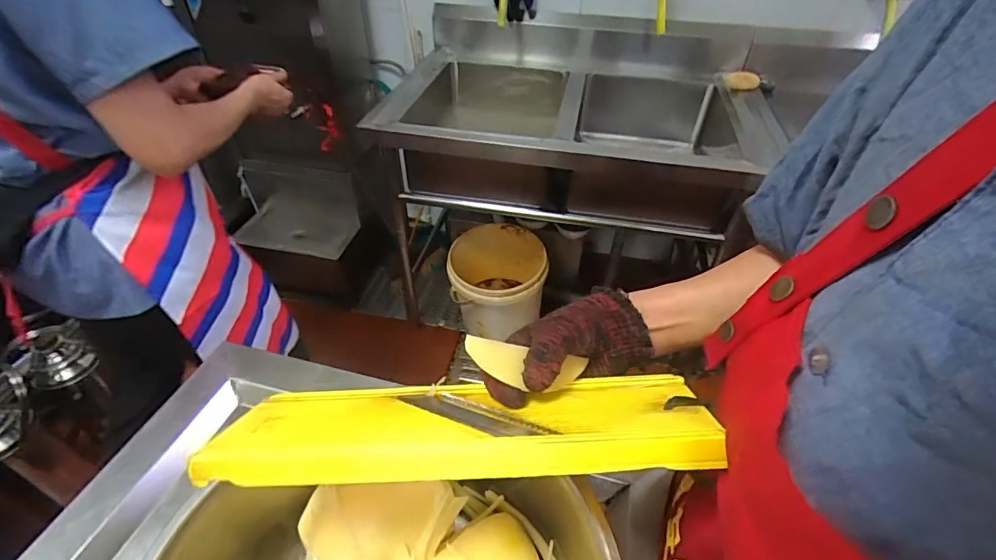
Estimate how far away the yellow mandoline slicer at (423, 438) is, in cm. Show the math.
Endpoints: (193, 455), (725, 431)
Actual span ≈ 38.3 cm
Apparent span = √((725 − 193)² + (455 − 431)²) = 533 px
Focal length ≈ 470 px
Distance = focal length × actual span / apparent span = 470 × 38.3 / 533 = 33.8 cm
